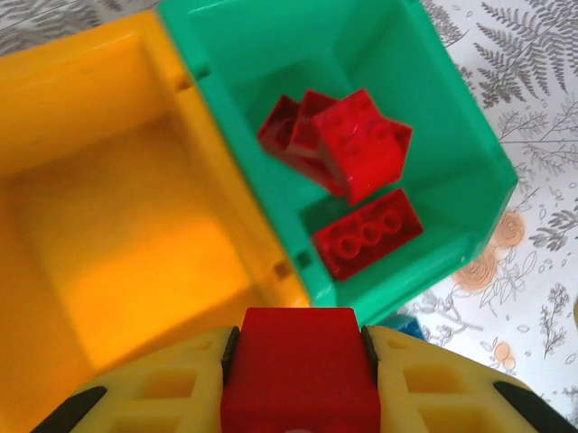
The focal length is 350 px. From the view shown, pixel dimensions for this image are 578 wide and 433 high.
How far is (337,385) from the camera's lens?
0.218 feet

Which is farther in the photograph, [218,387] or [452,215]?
[452,215]

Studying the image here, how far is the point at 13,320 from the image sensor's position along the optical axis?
14.9cm

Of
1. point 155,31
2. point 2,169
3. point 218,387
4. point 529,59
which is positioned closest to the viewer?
point 218,387

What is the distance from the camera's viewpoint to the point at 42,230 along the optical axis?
19.3 cm

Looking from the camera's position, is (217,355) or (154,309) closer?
(217,355)

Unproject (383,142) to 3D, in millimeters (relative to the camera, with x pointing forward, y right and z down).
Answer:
(170, 44, -36)

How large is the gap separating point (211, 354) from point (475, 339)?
0.23 metres

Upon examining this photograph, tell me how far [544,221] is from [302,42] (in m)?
0.22

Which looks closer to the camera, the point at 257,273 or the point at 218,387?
the point at 218,387

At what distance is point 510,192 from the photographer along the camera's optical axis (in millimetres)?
178

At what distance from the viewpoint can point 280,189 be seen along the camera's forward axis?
146 mm

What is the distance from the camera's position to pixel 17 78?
0.441 ft

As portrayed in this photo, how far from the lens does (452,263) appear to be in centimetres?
21.0

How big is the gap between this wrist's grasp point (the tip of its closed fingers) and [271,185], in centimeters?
7.1

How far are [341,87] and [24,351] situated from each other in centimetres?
22.9

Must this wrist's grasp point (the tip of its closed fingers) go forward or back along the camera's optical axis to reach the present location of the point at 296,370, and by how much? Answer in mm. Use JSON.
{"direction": "back", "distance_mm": 23}

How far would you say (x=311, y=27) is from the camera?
0.672 feet

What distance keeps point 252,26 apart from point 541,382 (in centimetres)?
30.3

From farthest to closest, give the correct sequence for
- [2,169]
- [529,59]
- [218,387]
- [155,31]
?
[529,59] > [2,169] > [155,31] > [218,387]

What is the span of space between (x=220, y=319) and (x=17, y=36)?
0.21 meters

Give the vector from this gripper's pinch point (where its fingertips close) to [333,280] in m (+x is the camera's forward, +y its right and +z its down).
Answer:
(0.112, 0.023, 0.003)

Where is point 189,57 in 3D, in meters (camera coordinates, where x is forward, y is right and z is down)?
(0.146, -0.043, -0.067)

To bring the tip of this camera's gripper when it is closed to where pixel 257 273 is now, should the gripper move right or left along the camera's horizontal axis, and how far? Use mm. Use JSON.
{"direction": "left", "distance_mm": 20}

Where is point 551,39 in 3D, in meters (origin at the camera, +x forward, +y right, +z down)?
(0.292, 0.217, -0.149)

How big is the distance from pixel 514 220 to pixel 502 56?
133mm

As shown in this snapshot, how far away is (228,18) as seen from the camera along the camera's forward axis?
163 millimetres
